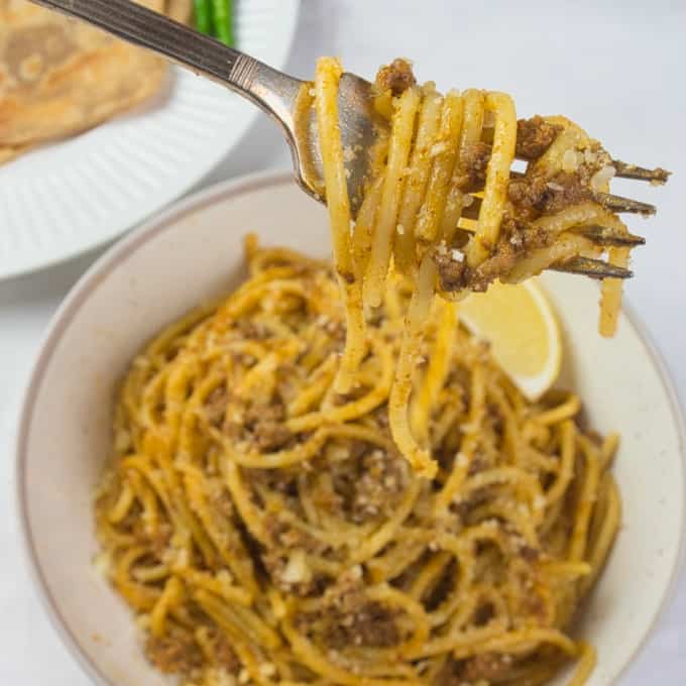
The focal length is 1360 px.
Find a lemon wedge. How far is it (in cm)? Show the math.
Location: (518, 333)
Edge pixels: (488, 289), (552, 384)
Size in the image = √((552 - 488)² + (384 - 289)²) = 115 px
Actual size ≈ 2.9 cm
Depth = focal length · actual size / size in the image = 1360 · 2.9 / 115 = 34.3 cm
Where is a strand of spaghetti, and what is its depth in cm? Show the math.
Location: (339, 215)
Edge pixels: (324, 58), (351, 384)
Size in the image = √((351 - 324)² + (384 - 58)²) = 327 px
Actual size ≈ 5.9 cm
Depth = focal length · actual size / size in the image = 1360 · 5.9 / 327 = 24.5 cm
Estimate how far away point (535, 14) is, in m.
0.42
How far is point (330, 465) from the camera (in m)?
0.33
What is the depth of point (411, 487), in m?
0.32
